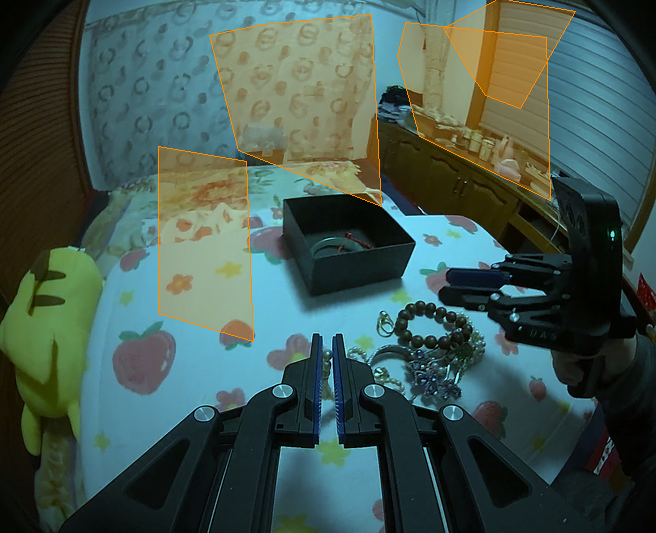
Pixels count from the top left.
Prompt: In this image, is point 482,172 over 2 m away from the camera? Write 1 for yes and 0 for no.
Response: 0

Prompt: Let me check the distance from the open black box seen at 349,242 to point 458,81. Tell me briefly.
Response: approx 2.145 m

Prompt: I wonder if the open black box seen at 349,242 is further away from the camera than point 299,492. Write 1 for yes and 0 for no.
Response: 1

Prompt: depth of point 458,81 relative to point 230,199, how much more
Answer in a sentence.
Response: It's 0.382 m deeper.

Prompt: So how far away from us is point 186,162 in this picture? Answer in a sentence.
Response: I'd say 1.632 m.

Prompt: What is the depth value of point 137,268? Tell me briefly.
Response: Around 0.276 m.

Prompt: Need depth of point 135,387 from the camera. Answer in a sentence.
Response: That's 0.170 m.

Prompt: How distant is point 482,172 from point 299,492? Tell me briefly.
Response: Estimated: 1.571 m.

